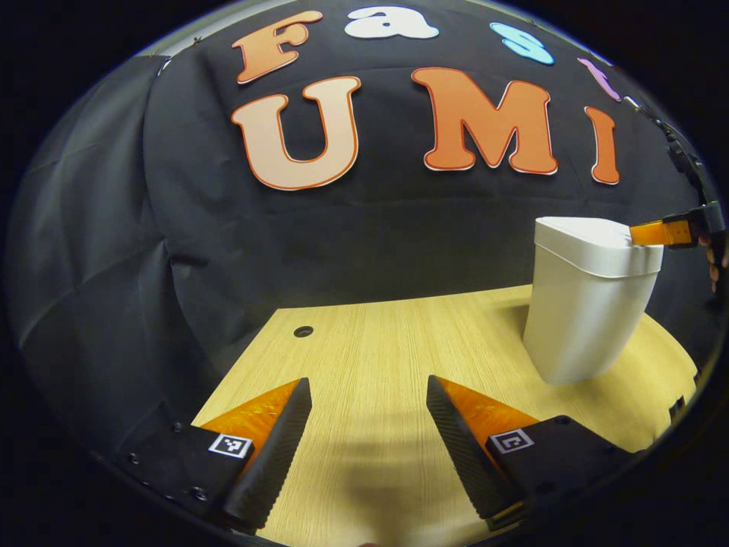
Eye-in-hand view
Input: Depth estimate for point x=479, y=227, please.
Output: 568 mm
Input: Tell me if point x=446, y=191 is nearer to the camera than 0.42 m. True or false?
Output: False
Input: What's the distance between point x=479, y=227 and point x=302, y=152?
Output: 484 mm
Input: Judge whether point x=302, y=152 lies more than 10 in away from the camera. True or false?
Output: True
